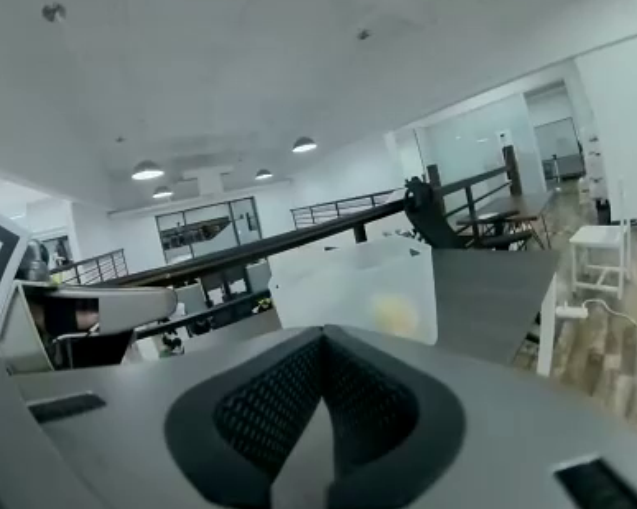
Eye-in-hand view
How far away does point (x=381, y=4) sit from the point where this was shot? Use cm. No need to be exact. 216 cm.
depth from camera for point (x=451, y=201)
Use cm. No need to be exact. 392 cm.
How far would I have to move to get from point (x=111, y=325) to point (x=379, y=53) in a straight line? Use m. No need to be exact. 4.93 m.
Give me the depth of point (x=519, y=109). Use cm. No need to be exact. 324 cm.
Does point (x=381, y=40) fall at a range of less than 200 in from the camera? Yes.
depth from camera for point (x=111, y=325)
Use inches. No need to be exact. 6 in.
